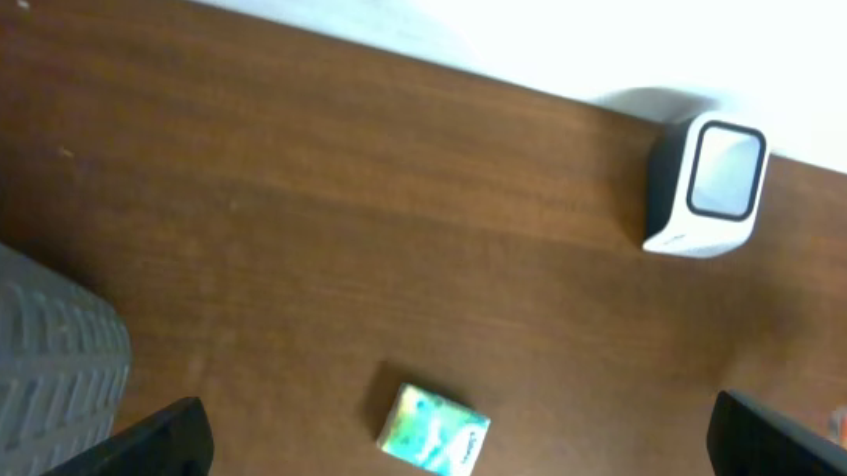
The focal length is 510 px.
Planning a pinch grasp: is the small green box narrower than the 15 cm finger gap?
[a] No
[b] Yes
b
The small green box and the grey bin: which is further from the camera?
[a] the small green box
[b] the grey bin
a
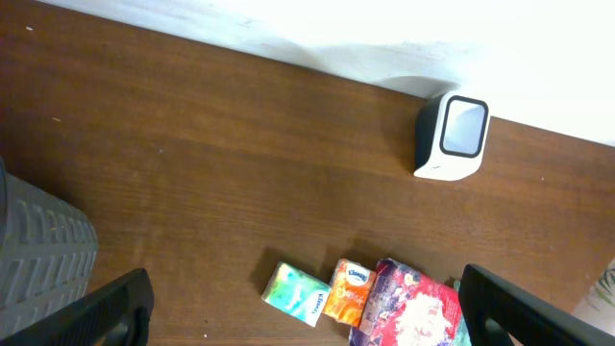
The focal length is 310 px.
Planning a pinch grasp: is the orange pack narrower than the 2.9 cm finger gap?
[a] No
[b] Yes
a
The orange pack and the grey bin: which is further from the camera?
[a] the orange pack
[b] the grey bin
a
